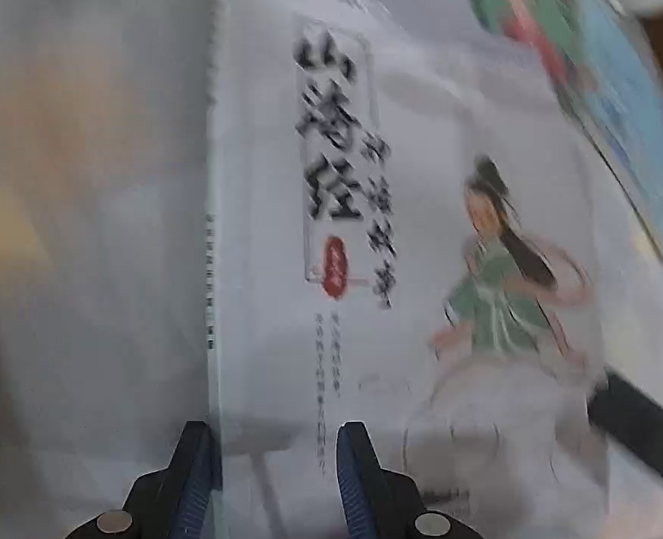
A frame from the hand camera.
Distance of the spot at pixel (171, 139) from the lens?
Estimated at 12.7 centimeters.
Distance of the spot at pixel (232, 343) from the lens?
Estimated at 12.7 centimeters.
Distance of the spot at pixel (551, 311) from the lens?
Estimated at 19.2 centimeters.
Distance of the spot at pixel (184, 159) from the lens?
Estimated at 12.9 centimeters.
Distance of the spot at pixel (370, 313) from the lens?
Estimated at 15.1 centimeters.
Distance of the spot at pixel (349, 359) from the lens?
Estimated at 14.5 centimeters.
